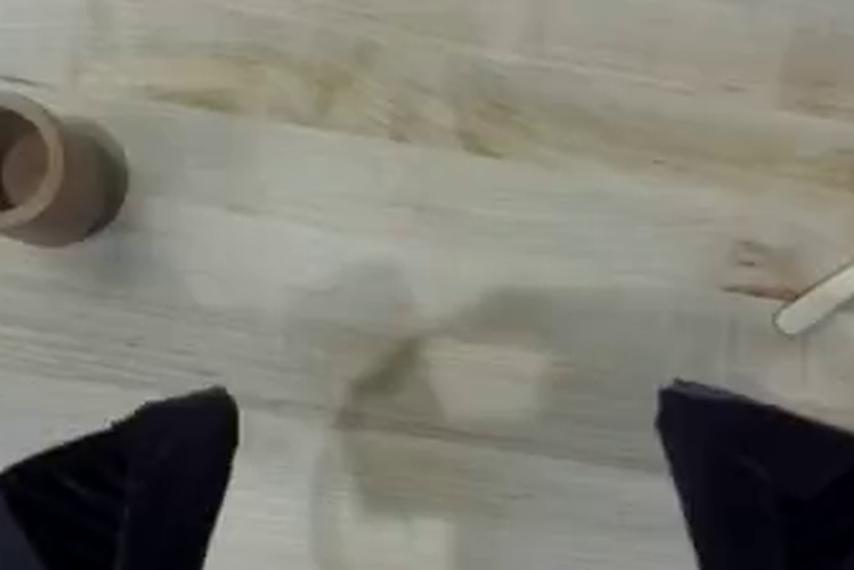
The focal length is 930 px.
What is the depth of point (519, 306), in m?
0.442
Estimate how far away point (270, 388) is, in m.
0.439
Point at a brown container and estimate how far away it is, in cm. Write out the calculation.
Pixel: (13, 164)
Edges: (4, 233), (37, 105)
Apparent size = sqrt((37 - 4)^2 + (233 - 105)^2) = 132 px
Physical size: about 5.4 cm
Distance from the camera = focal length * physical size / apparent size = 930 * 5.4 / 132 = 38.0 cm
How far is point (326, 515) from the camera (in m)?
0.438
